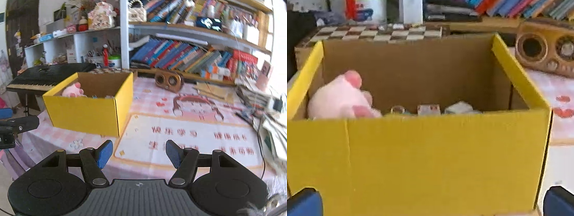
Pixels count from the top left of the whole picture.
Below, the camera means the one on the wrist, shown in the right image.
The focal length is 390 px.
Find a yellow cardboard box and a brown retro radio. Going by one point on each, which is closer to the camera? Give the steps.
Yellow cardboard box: at (413, 156), depth ~ 32.6 cm
Brown retro radio: at (553, 49), depth ~ 66.6 cm
Comparison: 32.6 < 66.6
Closer: yellow cardboard box
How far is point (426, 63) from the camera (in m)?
0.513
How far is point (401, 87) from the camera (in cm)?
52.5
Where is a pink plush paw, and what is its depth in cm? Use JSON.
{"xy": [340, 99], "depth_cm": 39.2}
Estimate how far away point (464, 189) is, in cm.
34.9
